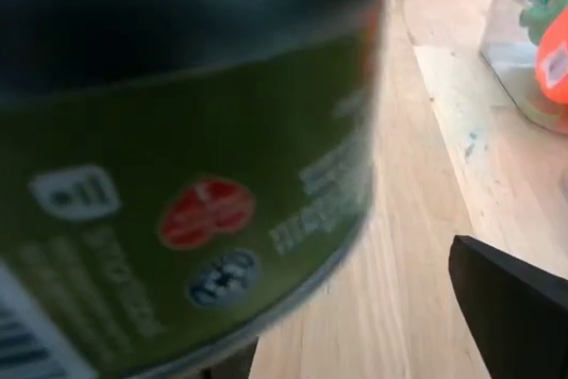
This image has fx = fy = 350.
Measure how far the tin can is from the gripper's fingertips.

7.7cm

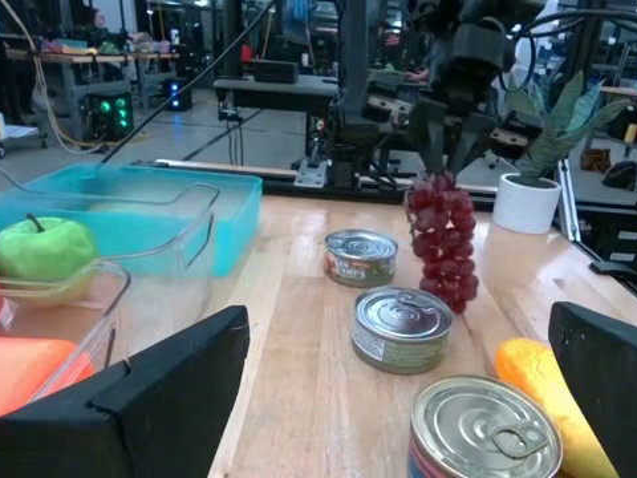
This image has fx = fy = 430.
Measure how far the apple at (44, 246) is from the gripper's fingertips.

37.6cm

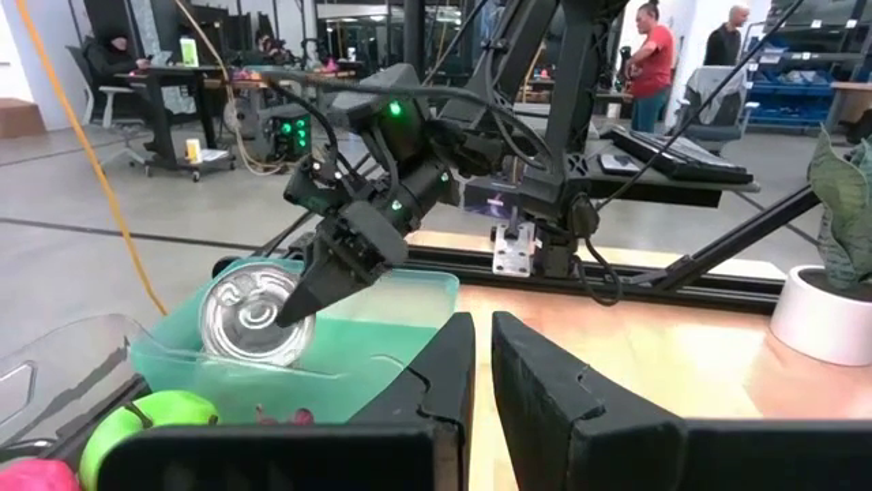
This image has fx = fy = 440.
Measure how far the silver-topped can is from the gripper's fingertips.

31.6cm

